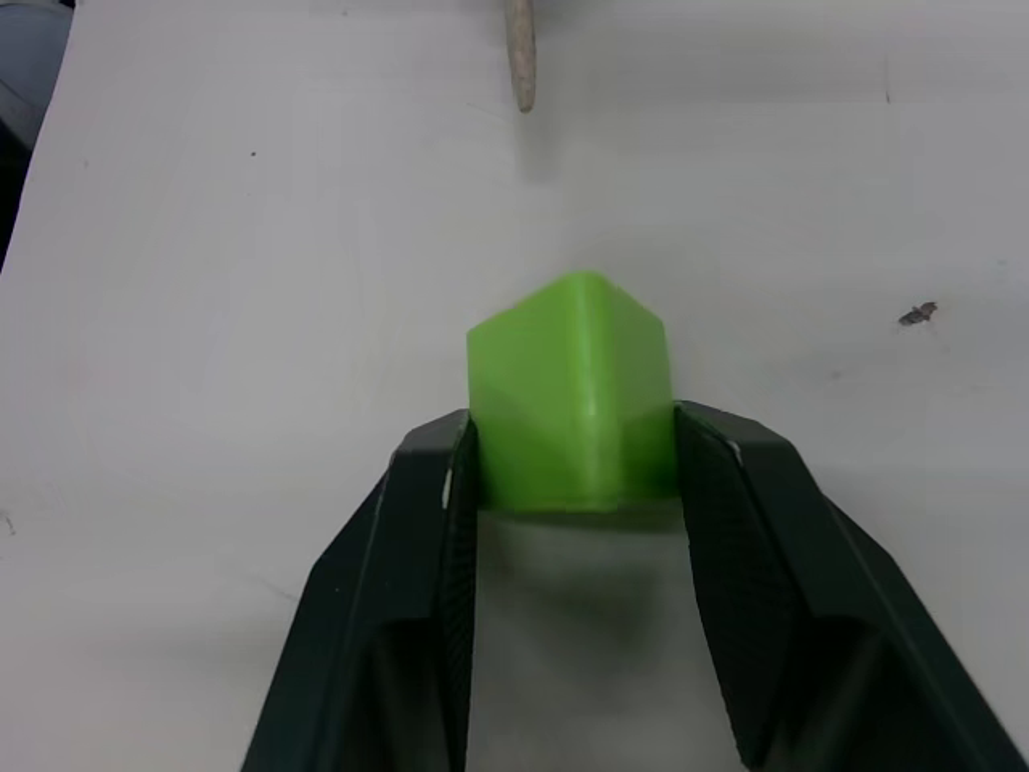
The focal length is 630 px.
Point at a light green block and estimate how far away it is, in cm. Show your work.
Location: (573, 394)
Endpoints: (559, 279), (582, 512)
Size in pixels = √((582 − 559)² + (512 − 279)²) = 234 px
Actual size ≈ 3.0 cm
Distance = focal length × actual size ÷ size in pixels = 630 × 3.0 ÷ 234 = 8.1 cm
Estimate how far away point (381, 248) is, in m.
0.113
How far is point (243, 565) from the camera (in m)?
0.096
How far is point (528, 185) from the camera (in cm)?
11.6
